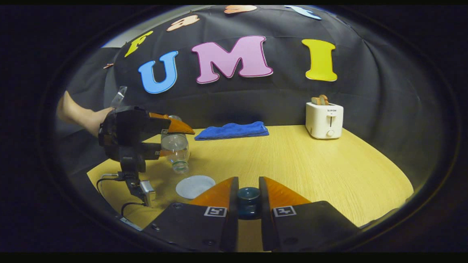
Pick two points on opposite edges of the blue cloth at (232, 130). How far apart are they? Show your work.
True size ≈ 33.7 cm
Endpoints: (200, 132), (266, 128)
Size in pixels = √((266 − 200)² + (132 − 128)²) = 66 px
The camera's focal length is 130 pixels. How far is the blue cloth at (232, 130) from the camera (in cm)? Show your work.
Depth = focal length × true size / size in pixels = 130 × 33.7 / 66 = 66.4 cm
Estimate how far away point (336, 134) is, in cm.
42.8
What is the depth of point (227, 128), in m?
0.658
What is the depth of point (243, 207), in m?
0.095
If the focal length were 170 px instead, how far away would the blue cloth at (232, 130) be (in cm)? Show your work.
Depth = focal length × true size / size in pixels = 170 × 33.7 / 66 = 86.8 cm
